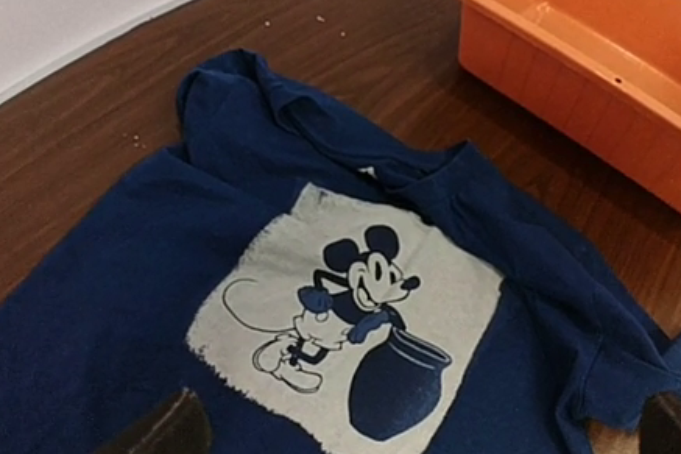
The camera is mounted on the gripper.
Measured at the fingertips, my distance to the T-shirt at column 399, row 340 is 24.8cm.
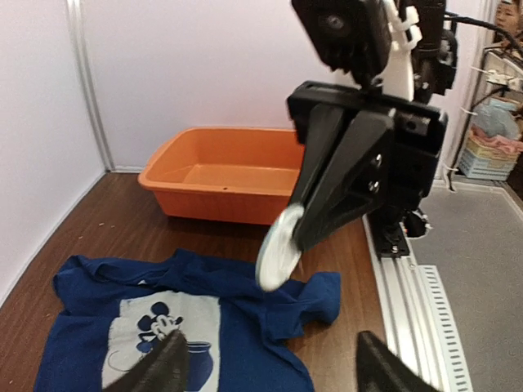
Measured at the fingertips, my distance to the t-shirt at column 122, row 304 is 39.2cm.
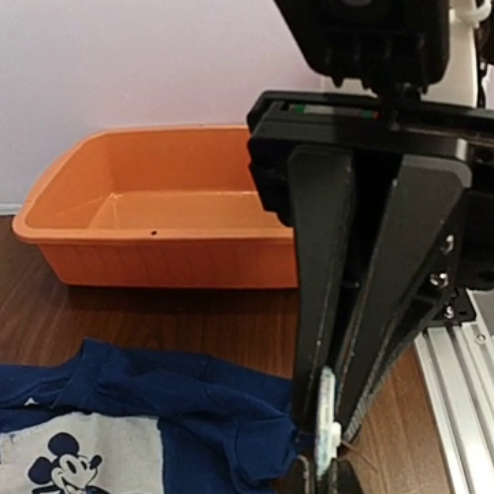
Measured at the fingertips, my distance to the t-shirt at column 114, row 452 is 34.1cm.
